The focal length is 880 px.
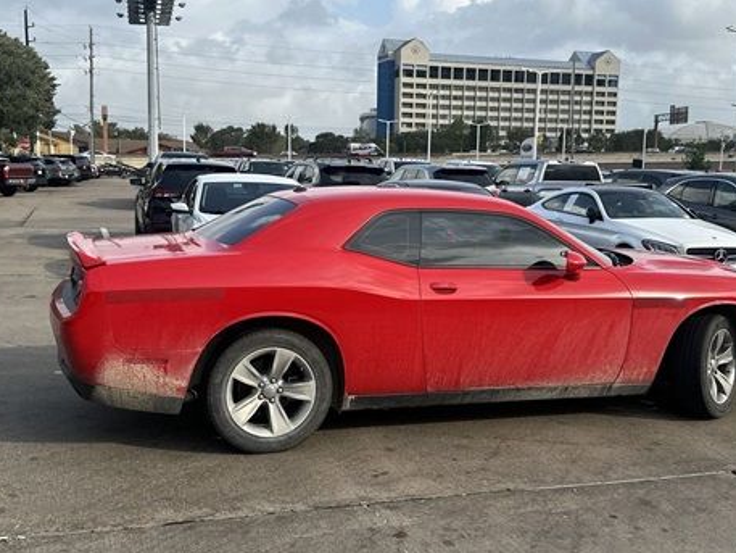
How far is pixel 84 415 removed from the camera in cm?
572

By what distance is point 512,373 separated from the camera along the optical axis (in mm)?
5318

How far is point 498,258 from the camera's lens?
5.41 m

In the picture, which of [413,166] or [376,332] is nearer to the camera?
[376,332]

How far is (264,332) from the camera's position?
4898 mm

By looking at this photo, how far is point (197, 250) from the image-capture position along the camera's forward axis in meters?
5.20

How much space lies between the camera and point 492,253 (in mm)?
5405

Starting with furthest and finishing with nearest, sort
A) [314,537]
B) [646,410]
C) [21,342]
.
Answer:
[21,342], [646,410], [314,537]

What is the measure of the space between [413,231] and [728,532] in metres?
2.40

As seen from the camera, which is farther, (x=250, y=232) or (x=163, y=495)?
(x=250, y=232)

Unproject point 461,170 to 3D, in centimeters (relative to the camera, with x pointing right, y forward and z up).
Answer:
(207, 1941, 235)

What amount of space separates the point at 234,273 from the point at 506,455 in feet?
6.13

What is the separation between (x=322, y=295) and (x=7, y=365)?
339cm

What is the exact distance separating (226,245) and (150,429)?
4.05 feet

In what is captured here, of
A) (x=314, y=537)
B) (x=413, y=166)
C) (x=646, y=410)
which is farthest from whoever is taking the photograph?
(x=413, y=166)

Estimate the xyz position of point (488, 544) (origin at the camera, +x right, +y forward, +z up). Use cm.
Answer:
(54, 390, -119)

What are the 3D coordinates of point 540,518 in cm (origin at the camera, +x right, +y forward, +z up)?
(83, 419, -116)

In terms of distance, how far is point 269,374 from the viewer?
4.95 m

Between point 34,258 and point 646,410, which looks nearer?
point 646,410

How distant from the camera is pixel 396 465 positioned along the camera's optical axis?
4.87m

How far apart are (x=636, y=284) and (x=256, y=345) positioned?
8.04 feet

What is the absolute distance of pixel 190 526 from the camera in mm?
4052

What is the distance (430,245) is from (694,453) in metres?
2.00
